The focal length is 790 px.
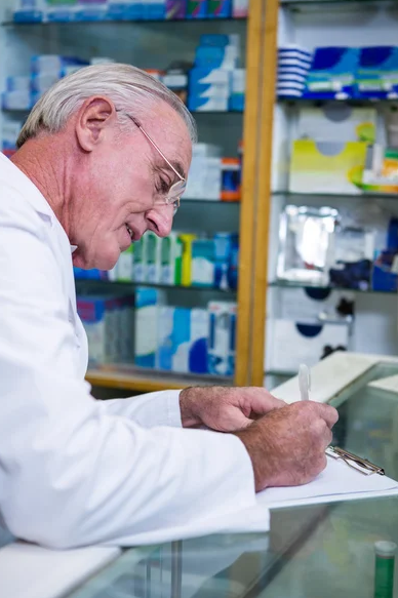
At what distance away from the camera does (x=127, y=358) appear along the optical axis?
3.57 metres

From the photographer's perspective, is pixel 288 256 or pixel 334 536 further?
pixel 288 256

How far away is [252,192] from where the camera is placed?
126 inches

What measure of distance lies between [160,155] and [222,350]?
2.28 meters

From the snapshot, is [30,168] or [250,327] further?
[250,327]

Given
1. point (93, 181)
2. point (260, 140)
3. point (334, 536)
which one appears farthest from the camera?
point (260, 140)

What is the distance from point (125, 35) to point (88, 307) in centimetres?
123

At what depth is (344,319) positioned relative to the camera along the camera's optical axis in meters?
3.27

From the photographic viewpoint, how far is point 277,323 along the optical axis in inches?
130

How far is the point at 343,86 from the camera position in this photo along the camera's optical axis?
3114 mm

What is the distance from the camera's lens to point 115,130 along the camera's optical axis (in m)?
1.12

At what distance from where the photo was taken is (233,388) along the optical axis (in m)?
1.23

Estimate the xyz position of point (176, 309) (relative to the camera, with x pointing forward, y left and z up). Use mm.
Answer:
(3450, 96, -45)

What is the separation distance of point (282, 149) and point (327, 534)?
8.47 feet

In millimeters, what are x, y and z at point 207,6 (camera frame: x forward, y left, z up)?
(3301, -36, 1223)

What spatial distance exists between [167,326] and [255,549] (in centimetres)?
268

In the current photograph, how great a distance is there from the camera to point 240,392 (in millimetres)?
1212

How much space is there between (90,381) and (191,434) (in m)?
2.64

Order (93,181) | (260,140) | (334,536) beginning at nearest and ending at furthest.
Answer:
(334,536) < (93,181) < (260,140)

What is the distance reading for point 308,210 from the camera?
3.27 m

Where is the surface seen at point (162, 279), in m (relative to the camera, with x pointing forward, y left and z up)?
(3.45, 0.16, 0.09)

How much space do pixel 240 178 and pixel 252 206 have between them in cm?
17

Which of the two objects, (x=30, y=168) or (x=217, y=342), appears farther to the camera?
(x=217, y=342)
